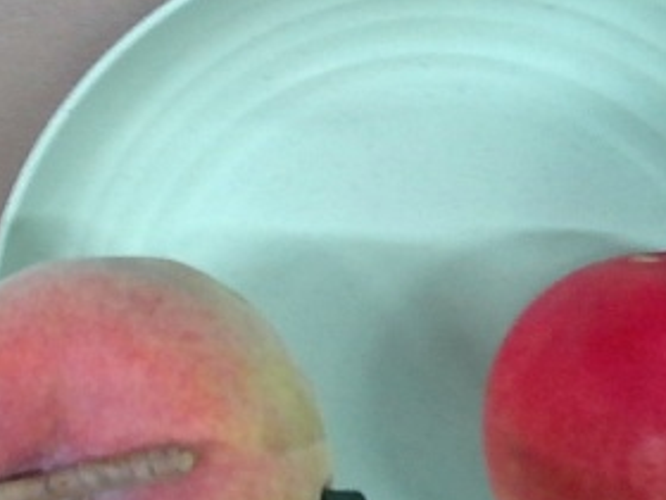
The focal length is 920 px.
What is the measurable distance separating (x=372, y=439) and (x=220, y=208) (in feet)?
0.242

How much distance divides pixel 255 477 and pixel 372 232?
0.105 metres

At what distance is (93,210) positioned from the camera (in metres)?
0.235

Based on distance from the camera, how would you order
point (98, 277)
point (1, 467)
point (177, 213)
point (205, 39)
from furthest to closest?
point (177, 213) > point (205, 39) > point (98, 277) > point (1, 467)

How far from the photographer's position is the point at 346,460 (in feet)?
0.840

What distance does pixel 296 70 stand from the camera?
9.09 inches

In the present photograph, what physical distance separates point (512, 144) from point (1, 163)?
0.136 metres

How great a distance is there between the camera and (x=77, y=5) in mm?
236

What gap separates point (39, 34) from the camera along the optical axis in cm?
23.8

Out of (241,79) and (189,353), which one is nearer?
(189,353)

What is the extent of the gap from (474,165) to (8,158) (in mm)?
125

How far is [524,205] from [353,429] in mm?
74

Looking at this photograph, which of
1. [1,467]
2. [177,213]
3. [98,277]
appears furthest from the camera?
[177,213]

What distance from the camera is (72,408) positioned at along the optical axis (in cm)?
14.4

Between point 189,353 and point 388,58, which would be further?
point 388,58

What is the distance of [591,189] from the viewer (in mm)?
239

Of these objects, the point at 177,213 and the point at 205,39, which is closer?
the point at 205,39

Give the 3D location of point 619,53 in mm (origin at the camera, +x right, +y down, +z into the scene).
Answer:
(66, -46, 226)

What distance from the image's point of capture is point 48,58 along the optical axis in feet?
0.786

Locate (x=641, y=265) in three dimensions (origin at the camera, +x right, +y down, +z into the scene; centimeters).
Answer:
(6.3, 0.3, 20.4)

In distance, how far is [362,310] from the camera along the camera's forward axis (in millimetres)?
247

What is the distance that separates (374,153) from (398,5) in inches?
1.48

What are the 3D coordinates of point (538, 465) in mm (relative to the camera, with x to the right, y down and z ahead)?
(40, 42, 194)
